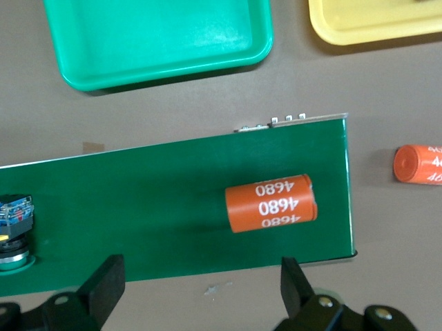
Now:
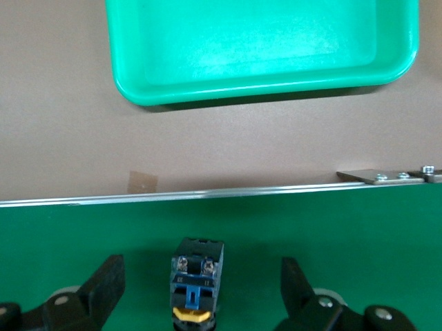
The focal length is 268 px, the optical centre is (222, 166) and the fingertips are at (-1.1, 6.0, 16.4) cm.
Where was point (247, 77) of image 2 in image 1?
[162, 64]
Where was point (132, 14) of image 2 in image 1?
[69, 22]
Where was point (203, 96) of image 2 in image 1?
[130, 80]
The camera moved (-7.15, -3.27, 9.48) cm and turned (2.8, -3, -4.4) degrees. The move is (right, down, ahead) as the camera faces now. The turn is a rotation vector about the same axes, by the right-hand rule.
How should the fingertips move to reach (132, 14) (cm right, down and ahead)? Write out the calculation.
Same point in image 1: (69, 22)
Lens distortion: small
Without the rotation = (69, 22) rotated by (-2.8, 3, 4.4) degrees = (101, 32)
Disparity in x = 101 − 132 = -31 px
Pixels from centre = 101 − 222 = -121 px
Depth = (focal length × move right − pixels from centre × move ahead) ÷ disparity = (268 × (-7.15) − (-121) × 9.48) ÷ (-31) = (-1916.2 − (-1147.08)) ÷ (-31) = -769.12 ÷ (-31) = 24.8 cm
Right of the camera ≈ -8.5 cm
Down from the camera ≈ -14.3 cm
Offset = (right, down, depth) − fingertips = (-8.5, -14.3, 24.8) − (-1.1, 6.0, 16.4) = (-7.4, -20.3, 8.4) cm
Between the fingers? no
